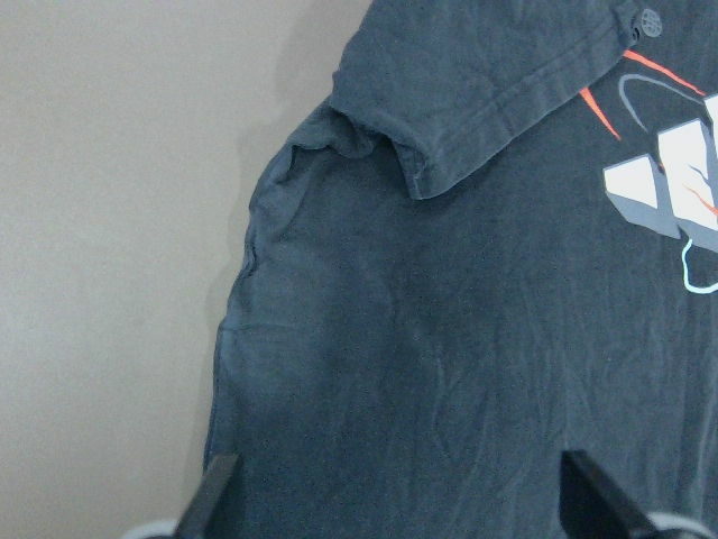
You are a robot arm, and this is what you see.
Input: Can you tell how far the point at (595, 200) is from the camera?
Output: 298 mm.
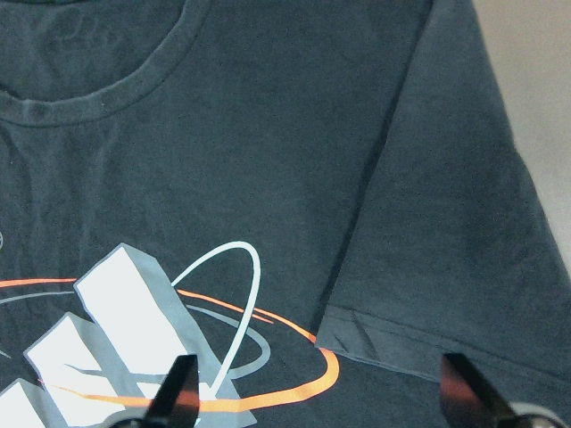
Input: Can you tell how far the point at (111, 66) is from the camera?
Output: 249 mm.
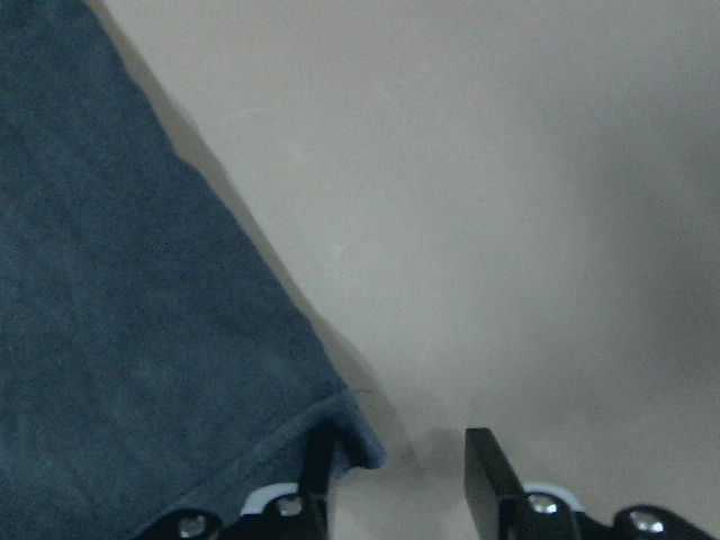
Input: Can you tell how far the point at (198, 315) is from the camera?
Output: 148 mm.
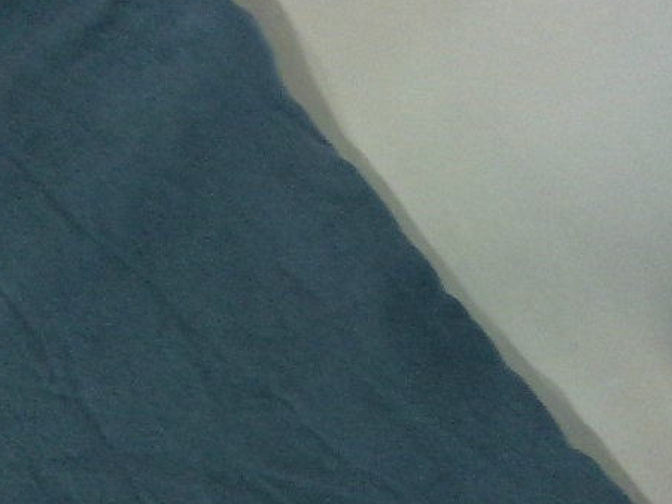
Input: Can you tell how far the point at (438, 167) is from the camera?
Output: 253 mm.
